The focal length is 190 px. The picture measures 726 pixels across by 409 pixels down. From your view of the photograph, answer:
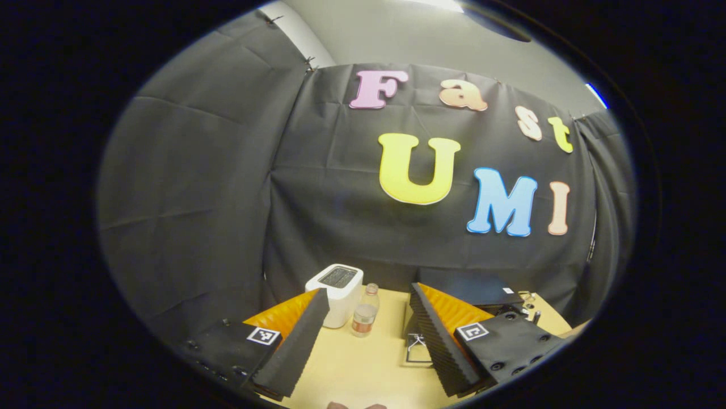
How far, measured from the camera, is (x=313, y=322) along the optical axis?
9.7 cm

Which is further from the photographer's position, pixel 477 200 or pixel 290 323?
pixel 477 200

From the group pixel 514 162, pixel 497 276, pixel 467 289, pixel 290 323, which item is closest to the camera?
pixel 290 323

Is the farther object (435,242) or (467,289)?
(435,242)

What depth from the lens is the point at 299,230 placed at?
32.99 inches

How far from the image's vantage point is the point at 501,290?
0.396 meters

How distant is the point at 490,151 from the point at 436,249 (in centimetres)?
56.3

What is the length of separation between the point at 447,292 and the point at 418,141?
685 mm

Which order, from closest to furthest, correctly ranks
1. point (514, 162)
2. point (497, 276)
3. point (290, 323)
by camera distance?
point (290, 323)
point (497, 276)
point (514, 162)

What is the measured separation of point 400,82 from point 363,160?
56.6 centimetres

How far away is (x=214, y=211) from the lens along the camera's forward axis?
49.7 centimetres

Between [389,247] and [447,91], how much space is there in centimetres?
94.3

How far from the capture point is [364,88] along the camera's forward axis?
2.582ft

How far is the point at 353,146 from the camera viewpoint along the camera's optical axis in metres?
0.784

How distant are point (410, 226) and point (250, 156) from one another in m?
0.753

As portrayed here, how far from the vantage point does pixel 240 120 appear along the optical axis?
1.699ft

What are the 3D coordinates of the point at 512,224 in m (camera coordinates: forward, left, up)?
(0.621, -0.679, -0.084)

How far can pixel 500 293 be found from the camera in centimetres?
37.8

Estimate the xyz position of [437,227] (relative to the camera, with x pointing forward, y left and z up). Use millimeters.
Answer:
(713, -307, -90)

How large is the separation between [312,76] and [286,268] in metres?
1.276

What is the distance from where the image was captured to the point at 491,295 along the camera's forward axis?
1.240 feet

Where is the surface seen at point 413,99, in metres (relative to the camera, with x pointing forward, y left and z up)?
(0.732, -0.248, 0.622)

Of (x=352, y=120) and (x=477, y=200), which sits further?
(x=352, y=120)
